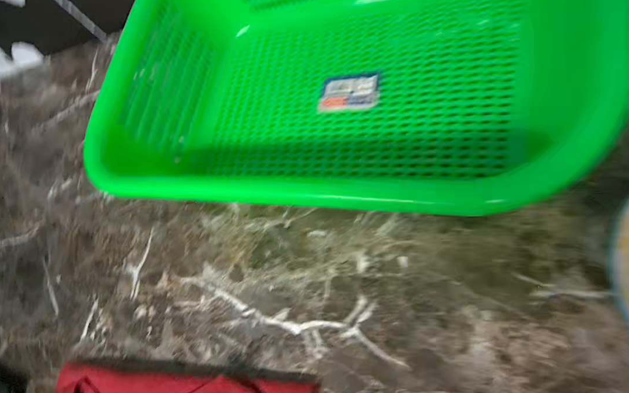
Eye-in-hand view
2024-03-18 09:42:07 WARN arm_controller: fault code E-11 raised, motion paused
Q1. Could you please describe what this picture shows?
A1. A green plastic basket with a small label inside sits on a dark, marble-patterned surface, with a red item at the bottom edge and part of a rounded object at the right edge.

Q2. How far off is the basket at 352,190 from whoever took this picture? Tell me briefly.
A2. 22.2 centimetres from the camera.

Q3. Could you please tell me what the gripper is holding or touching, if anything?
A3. Nothing that can be seen

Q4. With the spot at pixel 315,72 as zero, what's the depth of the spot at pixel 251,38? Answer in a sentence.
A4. The spot at pixel 251,38 is 6.0 centimetres farther back.

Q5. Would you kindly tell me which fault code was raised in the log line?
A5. The fault code raised was E-11.

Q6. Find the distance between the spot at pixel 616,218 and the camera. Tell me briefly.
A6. 24.7 centimetres from the camera.

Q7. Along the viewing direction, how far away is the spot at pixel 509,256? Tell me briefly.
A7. 26.2 centimetres or so.

